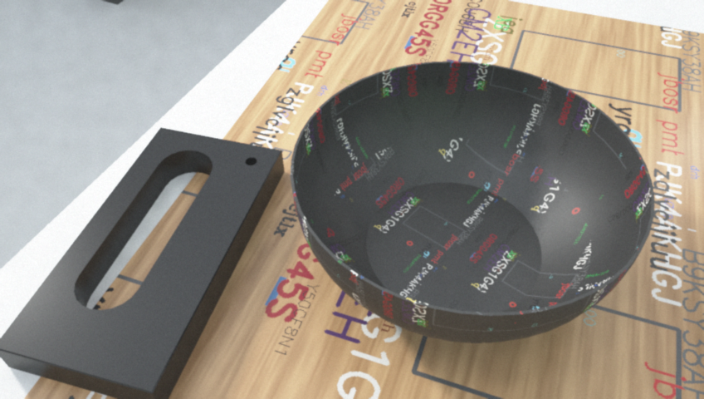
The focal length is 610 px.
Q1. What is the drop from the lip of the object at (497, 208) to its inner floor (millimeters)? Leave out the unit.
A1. 51

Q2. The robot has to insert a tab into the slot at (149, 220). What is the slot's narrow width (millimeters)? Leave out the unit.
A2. 28

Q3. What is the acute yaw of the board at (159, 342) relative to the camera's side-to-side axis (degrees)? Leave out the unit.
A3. 74

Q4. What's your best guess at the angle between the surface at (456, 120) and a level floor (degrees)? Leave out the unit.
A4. 57

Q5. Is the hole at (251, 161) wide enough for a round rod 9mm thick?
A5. no

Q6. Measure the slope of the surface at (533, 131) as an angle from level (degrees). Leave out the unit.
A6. 64

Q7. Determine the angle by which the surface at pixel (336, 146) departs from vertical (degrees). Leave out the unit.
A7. 26

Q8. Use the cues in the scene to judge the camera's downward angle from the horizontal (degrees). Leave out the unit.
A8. 47

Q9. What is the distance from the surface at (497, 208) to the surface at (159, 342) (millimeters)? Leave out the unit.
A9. 166

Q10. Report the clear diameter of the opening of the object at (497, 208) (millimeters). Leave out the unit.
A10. 140

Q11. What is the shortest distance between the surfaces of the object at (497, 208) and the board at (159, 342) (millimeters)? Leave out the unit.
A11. 30

